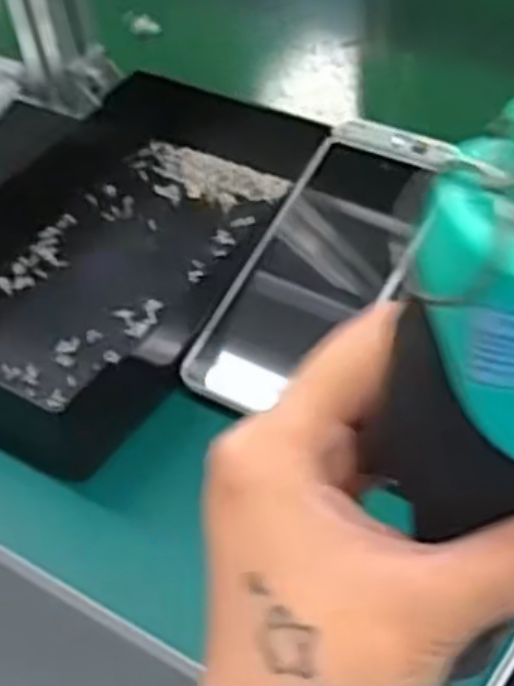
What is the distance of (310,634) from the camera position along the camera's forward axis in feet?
0.630

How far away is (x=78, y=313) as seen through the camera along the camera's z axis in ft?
1.894

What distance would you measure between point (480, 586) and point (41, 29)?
1.973 feet

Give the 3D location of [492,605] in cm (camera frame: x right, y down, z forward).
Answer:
(4.6, 5.1, 18.6)

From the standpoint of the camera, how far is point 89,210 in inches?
25.22

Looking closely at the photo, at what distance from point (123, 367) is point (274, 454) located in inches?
11.53

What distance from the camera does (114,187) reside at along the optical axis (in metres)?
0.651

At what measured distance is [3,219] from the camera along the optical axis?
0.624m

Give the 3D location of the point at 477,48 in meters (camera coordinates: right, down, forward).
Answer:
(0.191, -0.253, 0.863)

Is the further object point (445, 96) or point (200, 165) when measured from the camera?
point (445, 96)

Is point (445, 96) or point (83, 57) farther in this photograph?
point (445, 96)

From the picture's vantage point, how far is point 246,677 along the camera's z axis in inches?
7.78

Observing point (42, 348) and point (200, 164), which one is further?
point (200, 164)

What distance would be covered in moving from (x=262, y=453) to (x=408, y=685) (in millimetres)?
56

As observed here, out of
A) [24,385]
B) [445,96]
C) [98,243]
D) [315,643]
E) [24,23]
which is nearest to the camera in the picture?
[315,643]

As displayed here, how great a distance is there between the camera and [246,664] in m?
0.198

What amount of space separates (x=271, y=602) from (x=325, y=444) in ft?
0.112

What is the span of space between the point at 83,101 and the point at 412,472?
59.0 cm

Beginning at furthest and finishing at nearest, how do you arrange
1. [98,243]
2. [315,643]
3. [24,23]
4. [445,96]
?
1. [445,96]
2. [24,23]
3. [98,243]
4. [315,643]

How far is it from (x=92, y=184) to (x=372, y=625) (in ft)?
1.658

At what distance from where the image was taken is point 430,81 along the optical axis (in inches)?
34.53

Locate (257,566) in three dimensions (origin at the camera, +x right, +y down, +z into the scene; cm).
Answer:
(0.0, 4.6, 19.7)

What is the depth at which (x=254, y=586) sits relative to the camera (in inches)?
7.74
